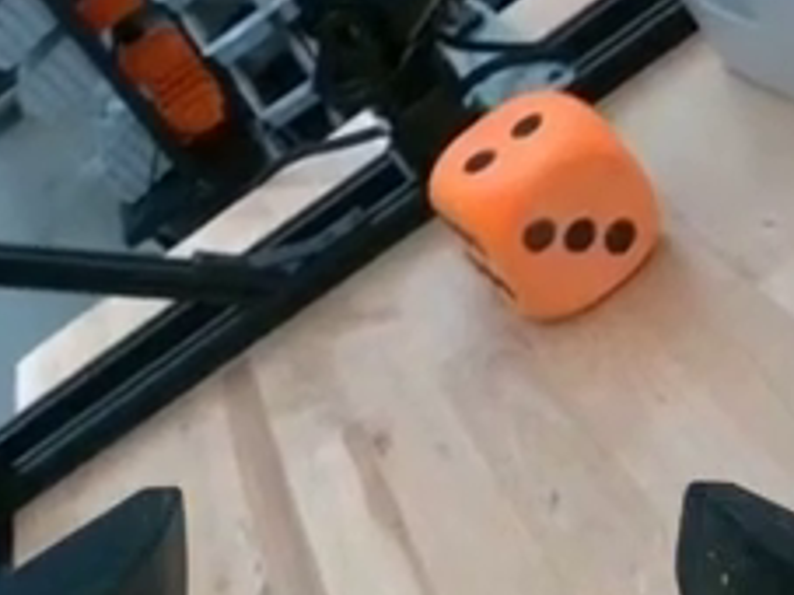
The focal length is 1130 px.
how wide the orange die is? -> 8.5 centimeters wide.
